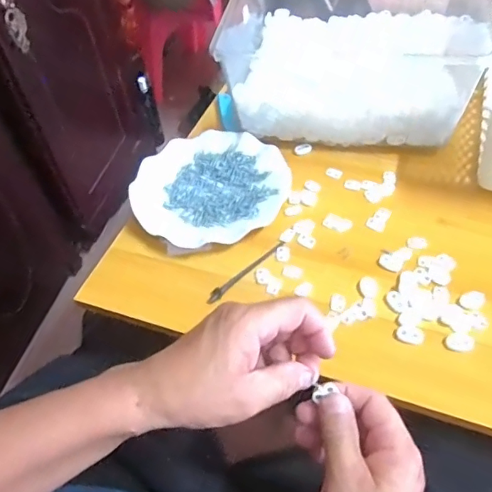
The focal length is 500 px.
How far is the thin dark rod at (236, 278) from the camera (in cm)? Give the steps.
Edge pixels: (207, 303), (280, 241)
Physical size: about 10.0 cm
Size in the image = sqrt((280 - 207)^2 + (303 - 241)^2) = 96 px
Depth = focal length * physical size / size in the image = 500 * 10.0 / 96 = 52.1 cm
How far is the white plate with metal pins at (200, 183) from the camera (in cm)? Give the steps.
Edge pixels: (128, 190), (290, 190)
Physical size: about 19.4 cm
Size in the image = 290 - 128 = 162 px
Depth = focal length * physical size / size in the image = 500 * 19.4 / 162 = 59.9 cm
